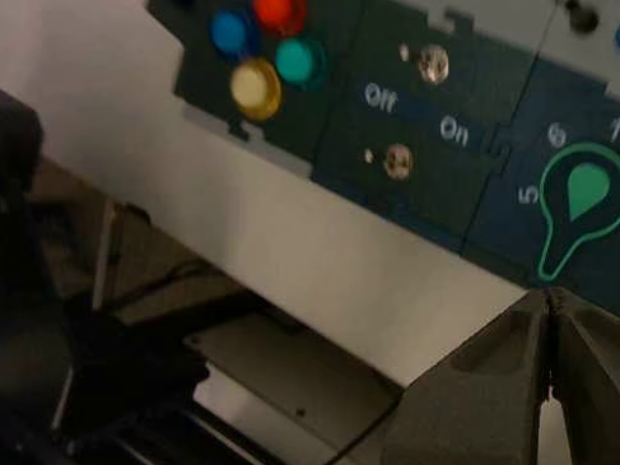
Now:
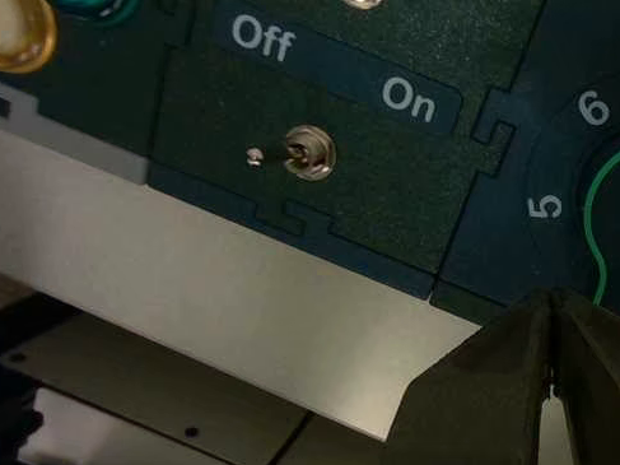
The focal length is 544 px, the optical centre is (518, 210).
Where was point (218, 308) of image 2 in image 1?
[335, 291]
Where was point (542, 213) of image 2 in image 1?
[527, 198]
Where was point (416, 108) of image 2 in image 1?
[458, 136]
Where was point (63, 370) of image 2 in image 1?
[223, 355]
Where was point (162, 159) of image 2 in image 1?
[320, 164]
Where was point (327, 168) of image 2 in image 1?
[407, 169]
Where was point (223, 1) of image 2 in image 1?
[363, 78]
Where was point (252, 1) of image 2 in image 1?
[377, 78]
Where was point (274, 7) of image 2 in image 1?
[388, 80]
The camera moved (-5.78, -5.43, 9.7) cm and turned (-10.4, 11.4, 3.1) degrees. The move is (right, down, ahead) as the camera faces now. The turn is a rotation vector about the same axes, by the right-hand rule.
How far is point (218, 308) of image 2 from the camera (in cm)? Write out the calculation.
Match in image 1: (335, 291)
Lens distortion: small
Corrected for the turn = (335, 291) rotated by (10.4, -11.4, -3.1) degrees = (210, 208)
Disparity in y = 208 − 308 = -100 px
Pixels from centre = 208 − 210 = -2 px
Depth = (focal length × move down − pixels from centre × move ahead) / disparity = (544 × (-5.43) − (-2) × 9.7) / (-100) = (-2953.92 − (-19.4)) / (-100) = -2934.52 / (-100) = 29.3 cm
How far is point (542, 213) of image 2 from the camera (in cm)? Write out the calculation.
Match in image 1: (527, 198)
Lens distortion: small
Corrected for the turn = (527, 198) rotated by (10.4, -11.4, -3.1) degrees = (413, 99)
Disparity in x = 413 − 542 = -129 px
Pixels from centre = 413 − 518 = -105 px
Depth = (focal length × move right − pixels from centre × move ahead) / disparity = (544 × (-5.78) − (-105) × 9.7) / (-129) = (-3144.32 − (-1018.5)) / (-129) = -2125.82 / (-129) = 16.5 cm
